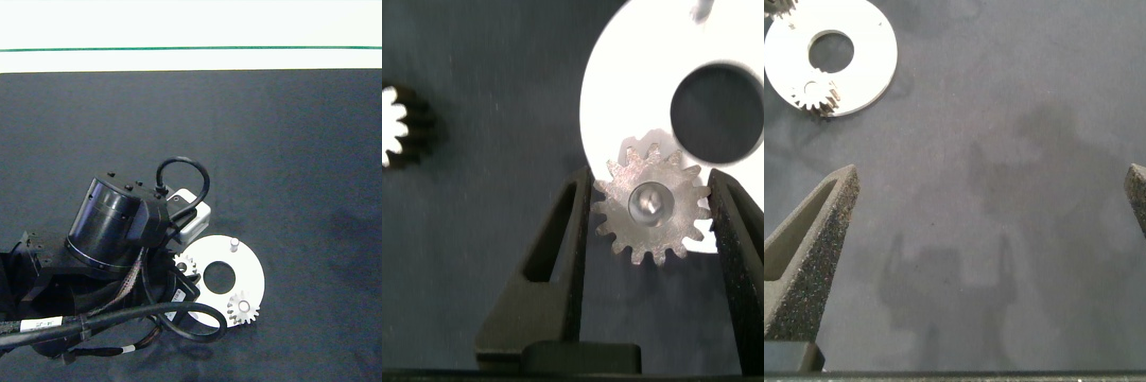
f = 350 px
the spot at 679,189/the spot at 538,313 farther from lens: The spot at 679,189.
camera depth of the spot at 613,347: 62 millimetres.
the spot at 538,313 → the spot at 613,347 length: 18 millimetres.
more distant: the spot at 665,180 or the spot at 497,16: The spot at 497,16.
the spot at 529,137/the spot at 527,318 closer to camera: The spot at 527,318.
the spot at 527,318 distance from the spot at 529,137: 119 millimetres.
